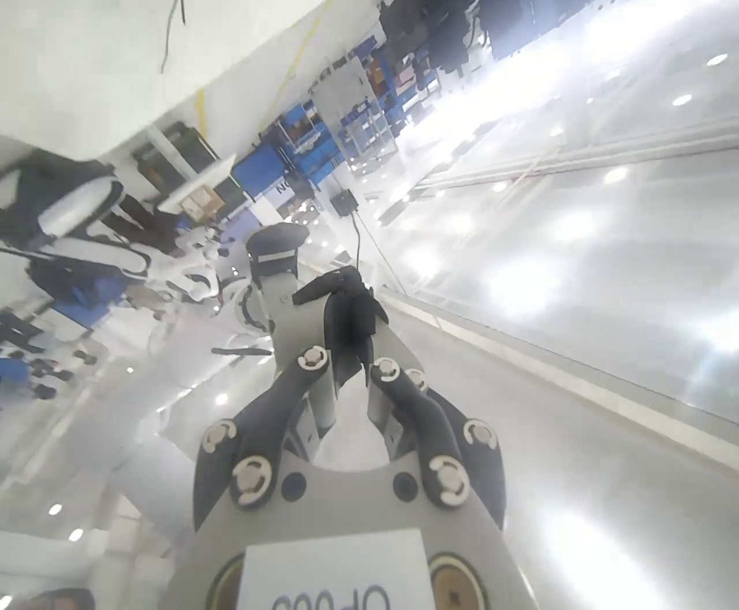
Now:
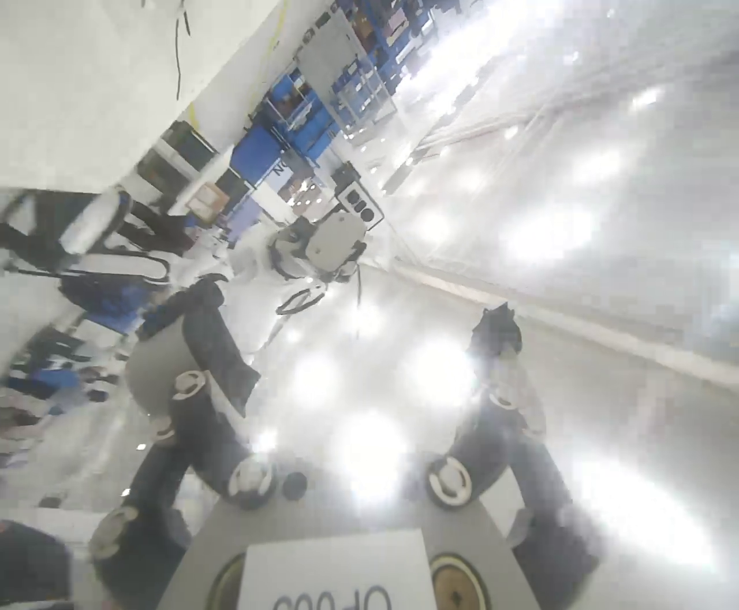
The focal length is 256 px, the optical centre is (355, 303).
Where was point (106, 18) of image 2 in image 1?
out of view
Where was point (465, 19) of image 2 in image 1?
[466, 83]
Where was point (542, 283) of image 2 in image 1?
[520, 327]
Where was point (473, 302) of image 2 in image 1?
[450, 335]
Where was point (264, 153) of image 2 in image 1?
[268, 170]
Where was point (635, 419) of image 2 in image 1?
[601, 472]
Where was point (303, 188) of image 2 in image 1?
[303, 209]
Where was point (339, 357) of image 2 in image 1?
hidden
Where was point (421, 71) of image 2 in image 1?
[423, 121]
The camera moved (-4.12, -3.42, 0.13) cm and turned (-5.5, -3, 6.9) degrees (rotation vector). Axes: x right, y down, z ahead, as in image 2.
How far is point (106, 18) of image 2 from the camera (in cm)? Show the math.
In image 1: out of view, so can't triangulate
Estimated depth: about 17.9 cm
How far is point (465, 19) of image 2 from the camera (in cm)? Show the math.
In image 1: (466, 83)
Lens distortion: small
Corrected for the turn = (466, 83) rotated by (5.5, 3, -6.9) degrees = (462, 16)
Shift in x = 462 - 465 = -3 px, too small to triangulate
Estimated depth: about 335.9 cm
